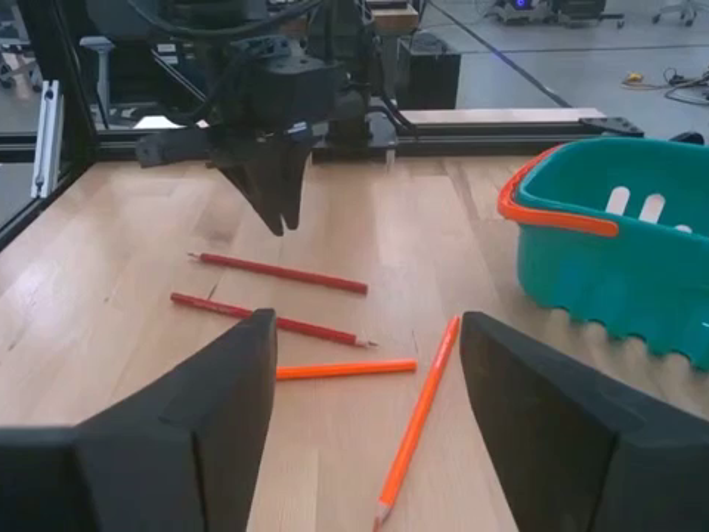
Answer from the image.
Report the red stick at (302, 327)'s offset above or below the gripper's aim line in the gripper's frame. The gripper's vertical error to the red stick at (302, 327), expressed in its own frame, is 11.8 cm down.
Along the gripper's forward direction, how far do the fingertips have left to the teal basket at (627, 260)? Approx. 18.7 cm.
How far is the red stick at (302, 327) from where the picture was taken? Depth: 36.6 cm.
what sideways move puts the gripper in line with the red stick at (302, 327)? Just about 2.8 cm left.
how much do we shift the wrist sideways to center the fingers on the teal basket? 17.9 cm right, more or less.
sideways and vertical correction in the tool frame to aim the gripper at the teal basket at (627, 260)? The gripper should go 17.9 cm right and 4.8 cm down.
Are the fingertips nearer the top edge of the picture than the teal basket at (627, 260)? No.
